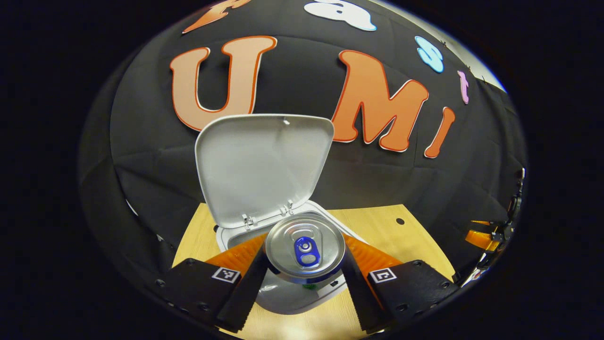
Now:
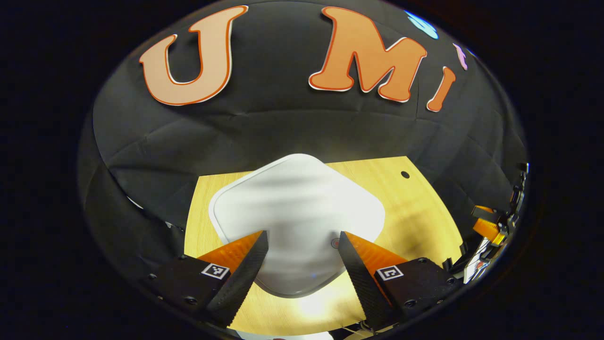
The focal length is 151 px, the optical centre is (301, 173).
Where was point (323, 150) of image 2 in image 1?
[322, 198]
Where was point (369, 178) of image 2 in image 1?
[364, 225]
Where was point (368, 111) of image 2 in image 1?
[368, 162]
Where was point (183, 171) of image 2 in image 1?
[186, 194]
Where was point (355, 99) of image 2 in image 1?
[357, 151]
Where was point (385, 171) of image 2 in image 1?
[380, 218]
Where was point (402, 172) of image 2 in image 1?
[397, 219]
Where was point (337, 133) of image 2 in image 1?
[337, 181]
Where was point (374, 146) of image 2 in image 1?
[372, 194]
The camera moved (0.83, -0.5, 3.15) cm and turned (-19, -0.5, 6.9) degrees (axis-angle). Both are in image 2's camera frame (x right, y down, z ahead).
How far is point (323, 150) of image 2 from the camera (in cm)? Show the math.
Same point in image 1: (322, 198)
Lens distortion: small
Without the rotation = (322, 198) rotated by (19, 0.5, -6.9) degrees = (323, 145)
Disparity in y = 145 - 150 = -5 px, too small to triangulate
Estimated depth ≈ 54.8 cm
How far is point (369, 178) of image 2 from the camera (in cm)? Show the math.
Same point in image 1: (364, 225)
Lens distortion: too large to triangulate
Estimated depth ≈ 61.8 cm
